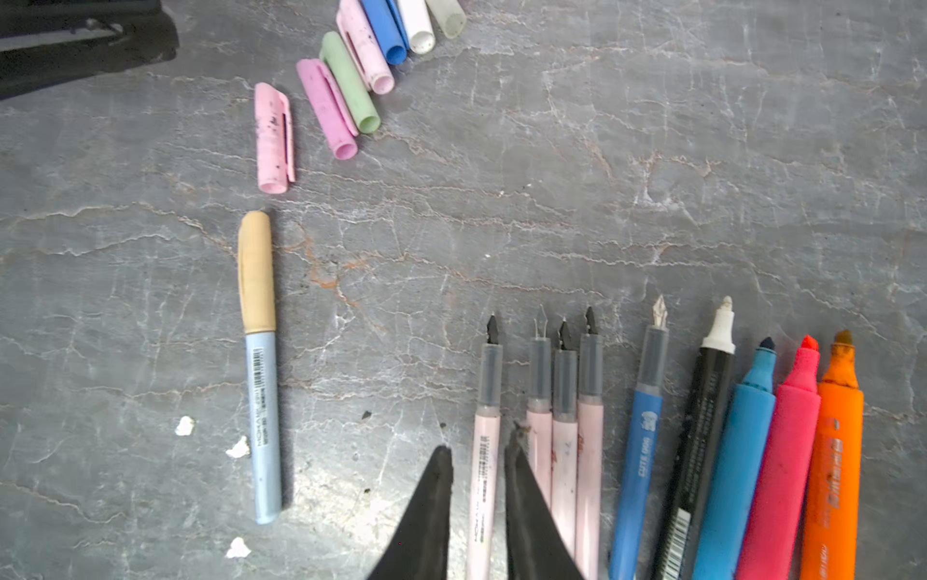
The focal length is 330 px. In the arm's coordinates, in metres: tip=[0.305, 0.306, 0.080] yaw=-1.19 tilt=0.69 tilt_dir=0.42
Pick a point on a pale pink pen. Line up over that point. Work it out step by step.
Pale pink pen: at (272, 103)
Going straight down, the gripper lands at: (477, 428)
Gap right in the picture ≈ -0.117 m
Gap up in the picture ≈ 0.159 m
Picture right, in the arm's axes = (cos(yaw), sin(yaw)) = (cos(-1.19), sin(-1.19)) = (0.372, -0.928)
Picture up, in the arm's axes = (-sin(yaw), cos(yaw)) = (0.928, 0.372)
Move = gap right · picture right + gap up · picture up = -0.117 · (0.372, -0.928) + 0.159 · (0.928, 0.372) = (0.104, 0.168) m
Target = tip + move = (0.305, 0.306) + (0.104, 0.168) = (0.409, 0.474) m
Distance to move = √(0.104² + 0.168²) = 0.198 m
Already lined up (within 0.02 m)? 0.198 ≥ 0.02, so no
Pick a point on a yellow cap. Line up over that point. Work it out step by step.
Yellow cap: at (256, 262)
Going straight down, the gripper lands at: (477, 428)
Gap right in the picture ≈ -0.114 m
Gap up in the picture ≈ 0.073 m
Picture right, in the arm's axes = (cos(yaw), sin(yaw)) = (cos(-1.19), sin(-1.19)) = (0.372, -0.928)
Picture up, in the arm's axes = (-sin(yaw), cos(yaw)) = (0.928, 0.372)
Move = gap right · picture right + gap up · picture up = -0.114 · (0.372, -0.928) + 0.073 · (0.928, 0.372) = (0.025, 0.133) m
Target = tip + move = (0.305, 0.306) + (0.025, 0.133) = (0.330, 0.439) m
Distance to move = √(0.025² + 0.133²) = 0.135 m
Already lined up (within 0.02 m)? 0.135 ≥ 0.02, so no
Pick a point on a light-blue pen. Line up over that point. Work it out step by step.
Light-blue pen: at (754, 401)
Going straight down, the gripper lands at: (477, 428)
Gap right in the picture ≈ 0.127 m
Gap up in the picture ≈ 0.013 m
Picture right, in the arm's axes = (cos(yaw), sin(yaw)) = (cos(-1.19), sin(-1.19)) = (0.372, -0.928)
Picture up, in the arm's axes = (-sin(yaw), cos(yaw)) = (0.928, 0.372)
Move = gap right · picture right + gap up · picture up = 0.127 · (0.372, -0.928) + 0.013 · (0.928, 0.372) = (0.059, -0.113) m
Target = tip + move = (0.305, 0.306) + (0.059, -0.113) = (0.364, 0.193) m
Distance to move = √(0.059² + (-0.113)²) = 0.127 m
Already lined up (within 0.02 m)? 0.127 ≥ 0.02, so no
